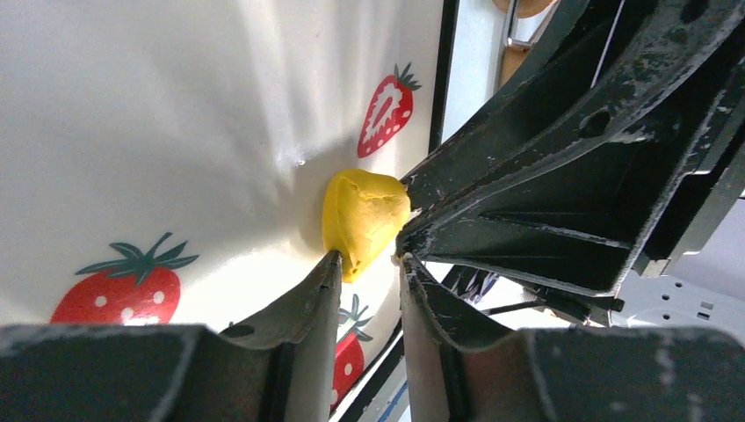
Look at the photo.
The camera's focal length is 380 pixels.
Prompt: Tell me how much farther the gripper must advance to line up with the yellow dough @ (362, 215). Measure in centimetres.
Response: 1.1 centimetres

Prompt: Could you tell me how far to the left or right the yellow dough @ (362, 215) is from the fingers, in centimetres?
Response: Left: 0.3 centimetres

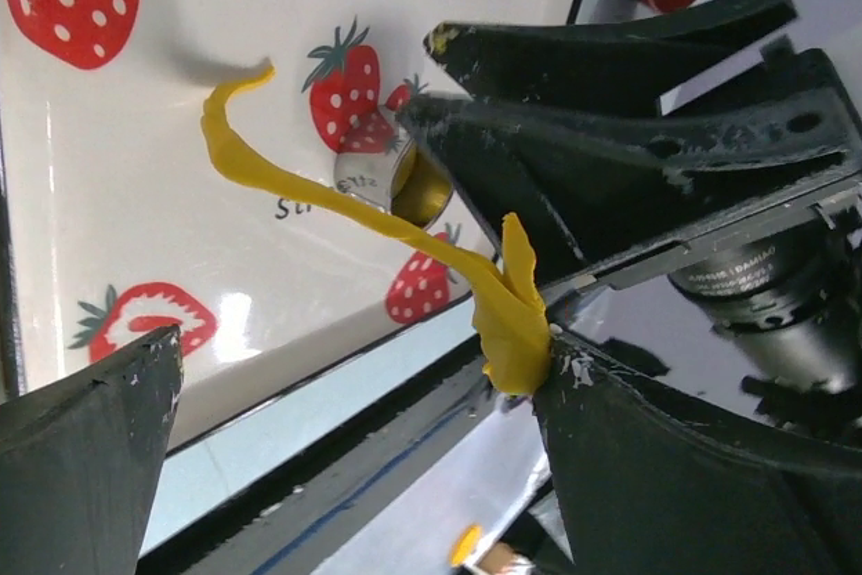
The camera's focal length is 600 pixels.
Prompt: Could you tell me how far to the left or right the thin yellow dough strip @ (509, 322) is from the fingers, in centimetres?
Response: Right: 3.4 centimetres

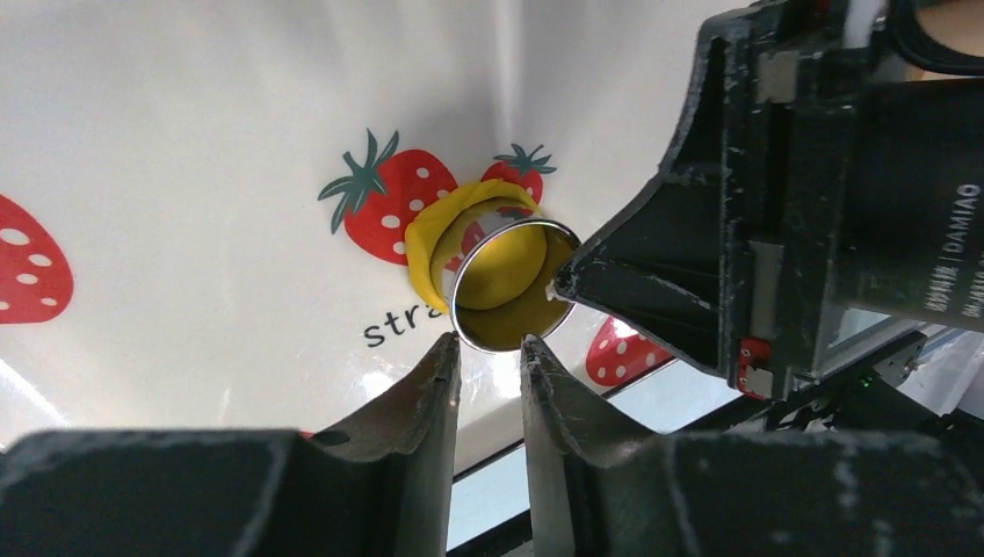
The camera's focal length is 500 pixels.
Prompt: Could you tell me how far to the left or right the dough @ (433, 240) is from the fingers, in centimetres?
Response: Left: 2.4 centimetres

